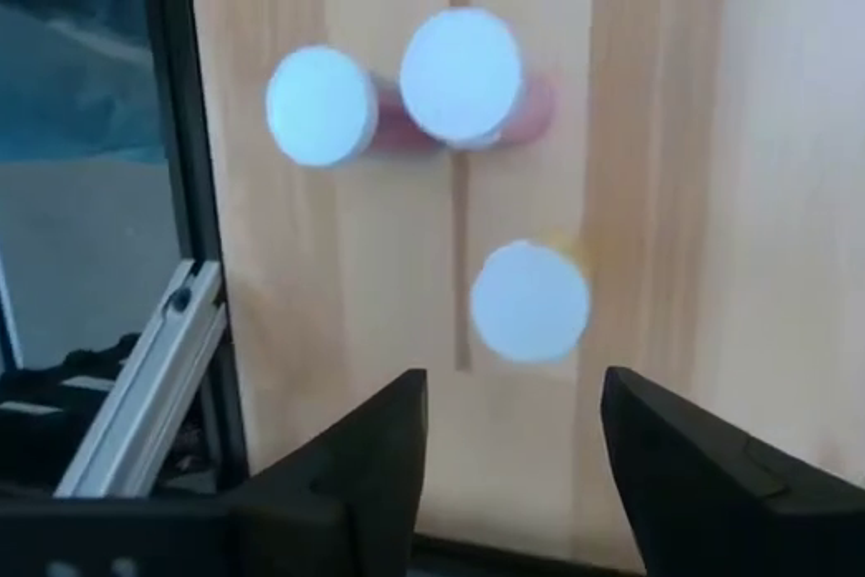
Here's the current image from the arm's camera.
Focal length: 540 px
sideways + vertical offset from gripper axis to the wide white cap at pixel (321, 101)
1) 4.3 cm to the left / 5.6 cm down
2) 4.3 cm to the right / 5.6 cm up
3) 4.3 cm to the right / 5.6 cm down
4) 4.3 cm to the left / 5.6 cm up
4) 4.3 cm to the left / 5.6 cm up
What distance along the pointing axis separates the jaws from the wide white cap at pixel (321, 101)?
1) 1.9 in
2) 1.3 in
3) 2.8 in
2) 1.3 in
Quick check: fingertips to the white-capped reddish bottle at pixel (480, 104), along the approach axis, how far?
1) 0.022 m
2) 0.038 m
1) 0.022 m
